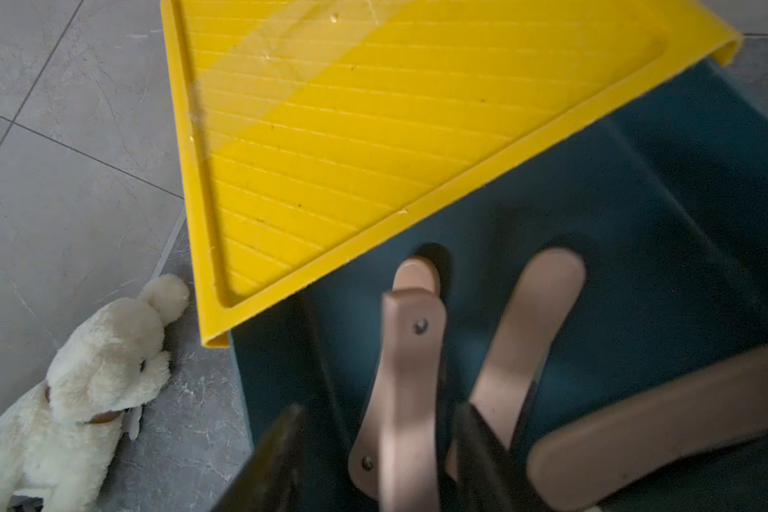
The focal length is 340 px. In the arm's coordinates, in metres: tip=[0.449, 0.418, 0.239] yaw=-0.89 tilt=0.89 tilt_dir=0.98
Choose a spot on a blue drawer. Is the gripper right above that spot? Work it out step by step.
Blue drawer: at (708, 180)
Going straight down, the gripper lands at: (387, 418)
Offset right in the picture ≈ 0.104 m
Offset up in the picture ≈ 0.069 m
Picture right, in the arm's axes = (cos(yaw), sin(yaw)) = (cos(-0.89), sin(-0.89)) = (0.629, -0.777)
Picture up, in the arm's axes = (-sin(yaw), cos(yaw)) = (0.777, 0.629)
Move = offset right * picture right + offset up * picture up = 0.104 * (0.629, -0.777) + 0.069 * (0.777, 0.629) = (0.119, -0.037) m
New position = tip + move = (0.449, 0.418) + (0.119, -0.037) = (0.568, 0.381) m
Distance to move = sqrt(0.119^2 + (-0.037)^2) = 0.125 m
Lined up (within 0.02 m)? 0.125 >= 0.02, so no
